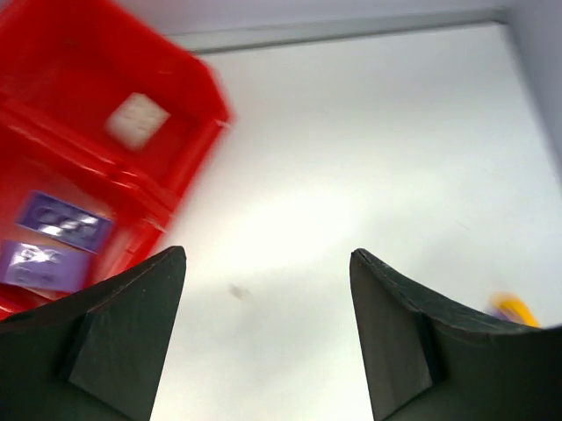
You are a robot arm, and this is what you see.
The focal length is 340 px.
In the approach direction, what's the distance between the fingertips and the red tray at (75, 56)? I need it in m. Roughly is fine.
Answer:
The red tray at (75, 56): 0.23 metres.
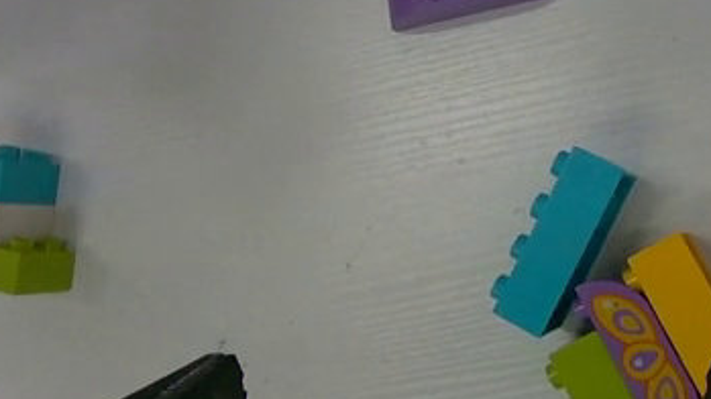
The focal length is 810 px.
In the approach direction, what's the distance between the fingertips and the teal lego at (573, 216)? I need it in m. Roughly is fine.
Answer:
The teal lego at (573, 216): 0.10 metres.
